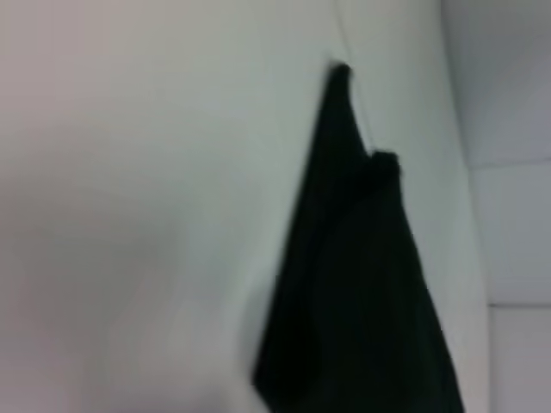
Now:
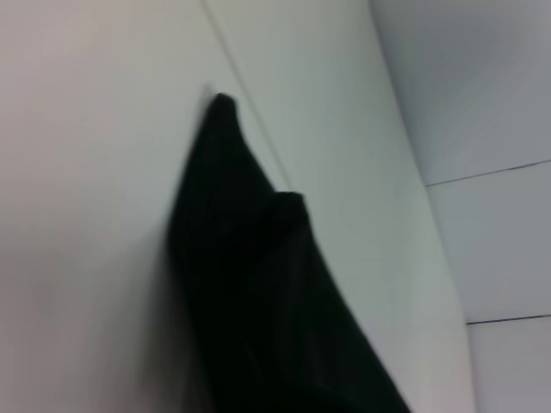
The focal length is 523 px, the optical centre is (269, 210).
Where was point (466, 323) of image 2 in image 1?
[488, 305]
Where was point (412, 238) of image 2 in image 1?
[453, 215]
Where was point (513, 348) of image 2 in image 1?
[531, 332]
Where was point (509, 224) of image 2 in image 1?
[543, 214]
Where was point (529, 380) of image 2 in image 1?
[542, 362]
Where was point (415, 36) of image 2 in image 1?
[477, 24]
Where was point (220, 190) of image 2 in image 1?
[336, 140]
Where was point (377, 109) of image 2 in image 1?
[436, 90]
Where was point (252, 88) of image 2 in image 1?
[355, 59]
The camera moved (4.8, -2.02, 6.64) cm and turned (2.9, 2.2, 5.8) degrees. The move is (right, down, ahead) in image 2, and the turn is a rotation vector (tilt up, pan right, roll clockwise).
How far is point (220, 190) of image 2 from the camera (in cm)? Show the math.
In image 1: (336, 140)
Lens distortion: small
With the camera's turn undone = (336, 140) rotated by (-2.9, -2.2, -5.8) degrees = (309, 162)
Parallax in x = 309 − 220 = 89 px
Pixels from centre = 309 − 269 = 40 px
Depth = (focal length × move right − pixels from centre × move ahead) / parallax = (523 × 4.8 − 40 × 6.64) / 89 = (2510.4 − 265.6) / 89 = 2244.8 / 89 = 25.2 cm
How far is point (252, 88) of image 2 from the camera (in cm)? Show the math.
In image 1: (355, 59)
Lens distortion: small
With the camera's turn undone = (355, 59) rotated by (-2.9, -2.2, -5.8) degrees = (319, 81)
Parallax in x = 319 − 252 = 67 px
Pixels from centre = 319 − 269 = 50 px
Depth = (focal length × move right − pixels from centre × move ahead) / parallax = (523 × 4.8 − 50 × 6.64) / 67 = (2510.4 − 332) / 67 = 2178.4 / 67 = 32.5 cm
